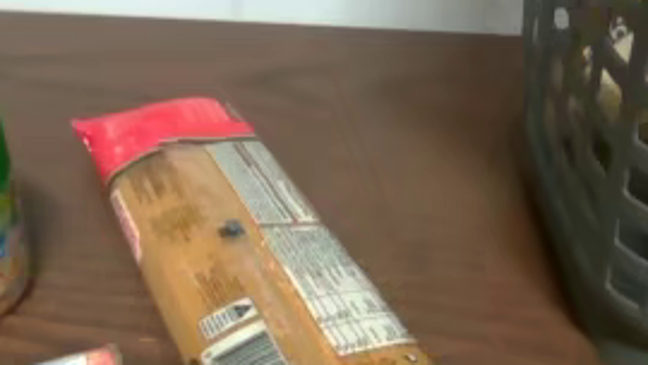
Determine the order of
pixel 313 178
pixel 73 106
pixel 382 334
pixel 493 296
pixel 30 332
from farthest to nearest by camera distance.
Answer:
pixel 73 106, pixel 313 178, pixel 493 296, pixel 30 332, pixel 382 334

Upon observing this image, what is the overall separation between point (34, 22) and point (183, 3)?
0.114m

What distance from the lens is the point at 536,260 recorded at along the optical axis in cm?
38.5

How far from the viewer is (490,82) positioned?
21.49 inches

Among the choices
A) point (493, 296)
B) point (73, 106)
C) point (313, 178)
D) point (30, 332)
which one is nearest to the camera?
point (30, 332)

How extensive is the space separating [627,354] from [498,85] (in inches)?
10.36

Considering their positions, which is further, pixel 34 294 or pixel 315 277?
pixel 34 294

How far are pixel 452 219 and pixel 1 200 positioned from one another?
219 mm

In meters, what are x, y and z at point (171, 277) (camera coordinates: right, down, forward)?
(-0.064, 0.040, 0.329)

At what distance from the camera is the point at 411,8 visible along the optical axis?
0.610m

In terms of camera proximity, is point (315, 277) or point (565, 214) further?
point (565, 214)

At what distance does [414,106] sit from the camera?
0.511m

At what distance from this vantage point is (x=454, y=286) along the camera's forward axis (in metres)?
0.366

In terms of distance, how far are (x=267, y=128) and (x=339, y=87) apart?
74 millimetres

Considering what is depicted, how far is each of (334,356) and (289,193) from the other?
0.367 feet

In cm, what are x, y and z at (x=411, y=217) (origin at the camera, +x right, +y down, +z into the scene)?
(4.6, 1.8, 41.0)

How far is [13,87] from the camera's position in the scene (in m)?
0.511

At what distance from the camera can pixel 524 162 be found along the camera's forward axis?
0.459 meters

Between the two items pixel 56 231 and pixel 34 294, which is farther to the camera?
pixel 56 231

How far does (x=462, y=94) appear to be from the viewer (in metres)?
0.527

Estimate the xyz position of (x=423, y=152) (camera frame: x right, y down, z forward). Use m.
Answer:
(0.060, -0.018, 0.466)

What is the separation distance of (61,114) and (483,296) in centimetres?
28.3

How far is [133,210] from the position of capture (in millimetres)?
369
